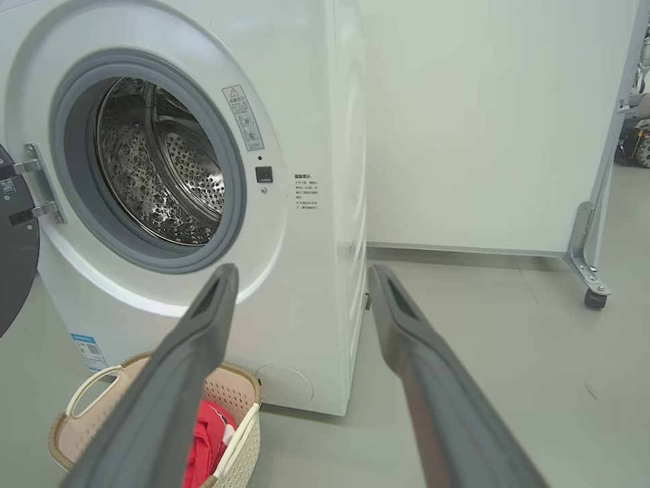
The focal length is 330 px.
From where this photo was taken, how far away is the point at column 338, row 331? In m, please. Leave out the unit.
0.503
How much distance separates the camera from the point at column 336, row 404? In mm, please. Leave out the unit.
575
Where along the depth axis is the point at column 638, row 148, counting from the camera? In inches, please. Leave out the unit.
83.9
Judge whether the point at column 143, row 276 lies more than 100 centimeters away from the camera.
No.
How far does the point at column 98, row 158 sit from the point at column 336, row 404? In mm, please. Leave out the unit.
609
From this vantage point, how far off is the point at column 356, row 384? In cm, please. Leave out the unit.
68.6
